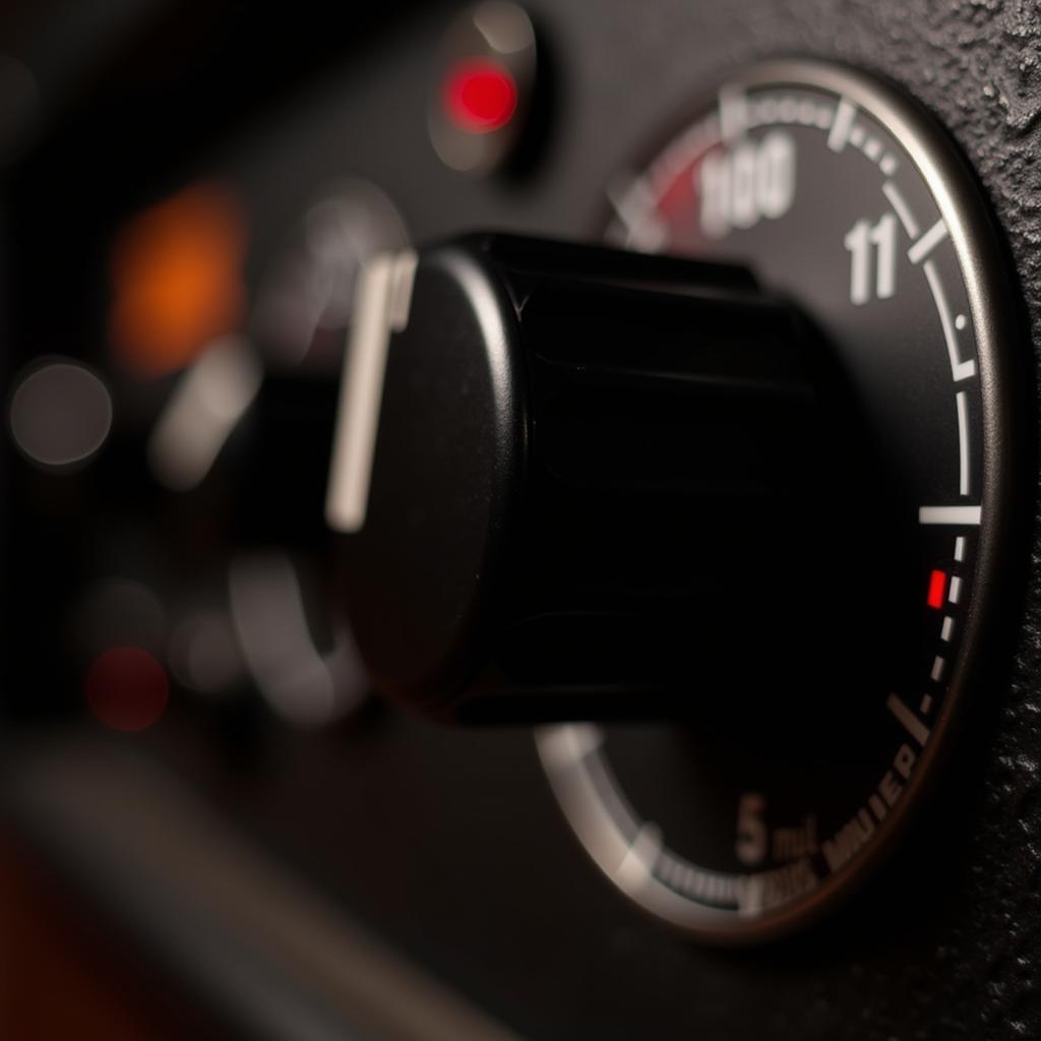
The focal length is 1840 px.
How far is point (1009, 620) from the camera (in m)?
0.068
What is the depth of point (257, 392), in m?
0.102
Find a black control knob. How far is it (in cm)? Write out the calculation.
Pixel: (587, 485)
Edges: (341, 415), (877, 572)
Apparent size = √((877 - 341)² + (572 - 415)²) = 559 px
Physical size ≈ 2.2 cm
Depth = focal length × physical size / apparent size = 1840 × 2.2 / 559 = 7.2 cm
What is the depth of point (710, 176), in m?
0.081
